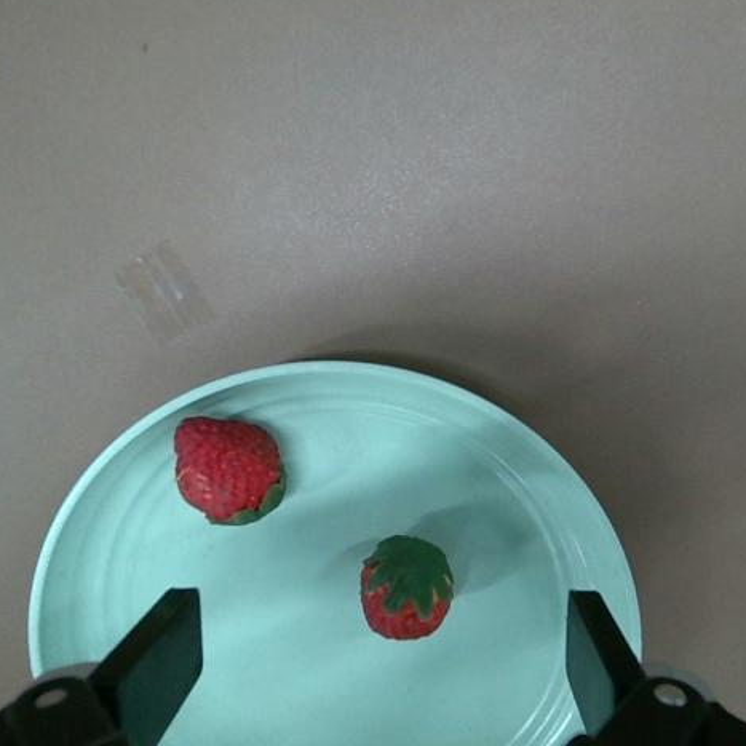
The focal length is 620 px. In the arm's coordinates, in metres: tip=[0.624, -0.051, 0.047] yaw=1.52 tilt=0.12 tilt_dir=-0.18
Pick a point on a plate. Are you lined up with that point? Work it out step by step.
Plate: at (390, 449)
Where the gripper would land: (397, 520)
Error right in the picture ≈ -0.001 m
Error up in the picture ≈ 0.026 m
Picture right, in the arm's axes = (cos(yaw), sin(yaw)) = (cos(1.52), sin(1.52)) = (0.051, 0.999)
Picture up, in the arm's axes = (-sin(yaw), cos(yaw)) = (-0.999, 0.051)
Move = error right * picture right + error up * picture up = -0.001 * (0.051, 0.999) + 0.026 * (-0.999, 0.051) = (-0.026, 0.000) m
New position = tip + move = (0.624, -0.051) + (-0.026, 0.000) = (0.598, -0.051) m
Distance to move = sqrt((-0.026)^2 + 0.000^2) = 0.026 m
Lined up (within 0.02 m)? 0.026 >= 0.02, so no
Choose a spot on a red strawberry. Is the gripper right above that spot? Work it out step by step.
Red strawberry: at (230, 473)
Where the gripper would land: (397, 520)
Error right in the picture ≈ -0.046 m
Error up in the picture ≈ 0.028 m
Picture right, in the arm's axes = (cos(yaw), sin(yaw)) = (cos(1.52), sin(1.52)) = (0.051, 0.999)
Picture up, in the arm's axes = (-sin(yaw), cos(yaw)) = (-0.999, 0.051)
Move = error right * picture right + error up * picture up = -0.046 * (0.051, 0.999) + 0.028 * (-0.999, 0.051) = (-0.030, -0.045) m
New position = tip + move = (0.624, -0.051) + (-0.030, -0.045) = (0.594, -0.096) m
Distance to move = sqrt((-0.030)^2 + (-0.045)^2) = 0.054 m
Lined up (within 0.02 m)? 0.054 >= 0.02, so no
